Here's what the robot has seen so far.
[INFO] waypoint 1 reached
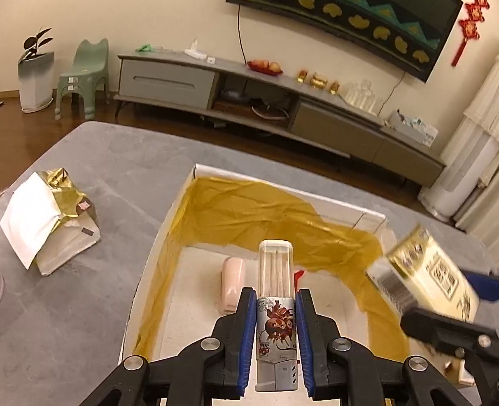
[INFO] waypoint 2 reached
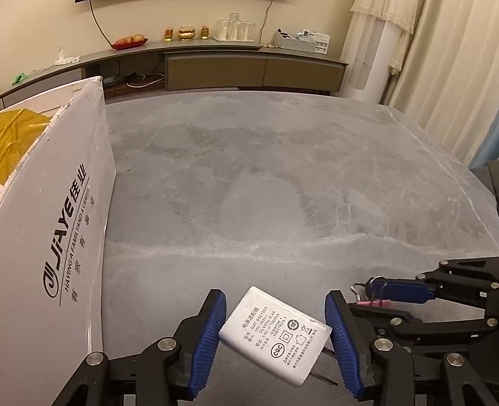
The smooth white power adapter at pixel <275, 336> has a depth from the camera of 0.1 m.
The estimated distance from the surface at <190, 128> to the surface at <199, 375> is 0.4 m.
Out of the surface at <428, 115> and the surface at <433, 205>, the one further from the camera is the surface at <428, 115>.
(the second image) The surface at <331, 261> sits 0.2 m from the camera.
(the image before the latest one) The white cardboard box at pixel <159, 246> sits 0.2 m from the camera.
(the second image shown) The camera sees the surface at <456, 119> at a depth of 1.2 m.
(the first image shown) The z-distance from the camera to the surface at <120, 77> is 1.3 m.
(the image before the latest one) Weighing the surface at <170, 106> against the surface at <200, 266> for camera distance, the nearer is the surface at <200, 266>.
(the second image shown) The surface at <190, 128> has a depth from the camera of 0.4 m.
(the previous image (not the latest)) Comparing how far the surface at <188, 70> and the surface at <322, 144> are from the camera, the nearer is the surface at <188, 70>.
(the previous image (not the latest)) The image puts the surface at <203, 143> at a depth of 0.5 m.
